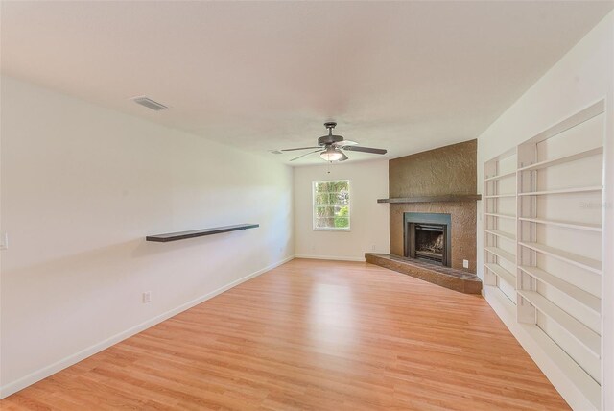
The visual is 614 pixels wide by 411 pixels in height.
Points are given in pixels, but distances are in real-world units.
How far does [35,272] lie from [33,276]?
0.10 feet

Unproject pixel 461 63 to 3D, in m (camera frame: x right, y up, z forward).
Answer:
(1.11, 1.01, 1.95)

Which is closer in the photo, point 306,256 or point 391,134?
point 391,134

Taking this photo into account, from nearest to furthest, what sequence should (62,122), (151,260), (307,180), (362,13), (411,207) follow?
(362,13)
(62,122)
(151,260)
(411,207)
(307,180)

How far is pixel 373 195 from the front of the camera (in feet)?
20.9

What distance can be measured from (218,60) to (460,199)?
402cm

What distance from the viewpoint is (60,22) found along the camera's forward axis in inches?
57.1

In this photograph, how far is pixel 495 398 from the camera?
191 centimetres

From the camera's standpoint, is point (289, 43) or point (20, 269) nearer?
point (289, 43)

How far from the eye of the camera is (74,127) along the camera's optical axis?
2488 mm

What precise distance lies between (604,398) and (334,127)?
9.88 ft

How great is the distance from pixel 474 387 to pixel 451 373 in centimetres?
19

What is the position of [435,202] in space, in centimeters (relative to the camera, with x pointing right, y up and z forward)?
(233, 6, 495)

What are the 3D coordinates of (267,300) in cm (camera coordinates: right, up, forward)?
(-58, -138, 398)

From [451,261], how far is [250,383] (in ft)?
13.0

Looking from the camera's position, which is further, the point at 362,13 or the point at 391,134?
the point at 391,134

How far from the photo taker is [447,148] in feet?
15.6

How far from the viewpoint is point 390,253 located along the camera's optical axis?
6148 millimetres

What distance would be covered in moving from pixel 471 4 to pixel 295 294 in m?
3.84

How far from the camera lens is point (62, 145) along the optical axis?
240cm

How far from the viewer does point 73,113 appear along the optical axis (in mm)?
2479

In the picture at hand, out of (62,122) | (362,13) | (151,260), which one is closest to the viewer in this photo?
(362,13)

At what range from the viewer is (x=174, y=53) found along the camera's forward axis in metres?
1.77
